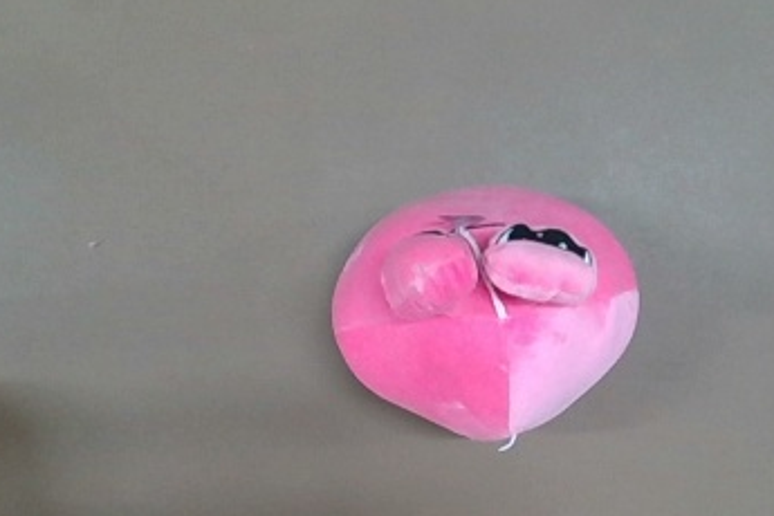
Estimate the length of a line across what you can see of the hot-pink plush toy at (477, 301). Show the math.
Actual size ≈ 16.8 cm
Edge pixels: (357, 245), (613, 365)
Size in pixels = sqrt((613 - 357)^2 + (365 - 245)^2) = 283 px
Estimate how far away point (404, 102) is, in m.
0.594
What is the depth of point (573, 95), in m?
0.590
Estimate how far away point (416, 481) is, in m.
0.625
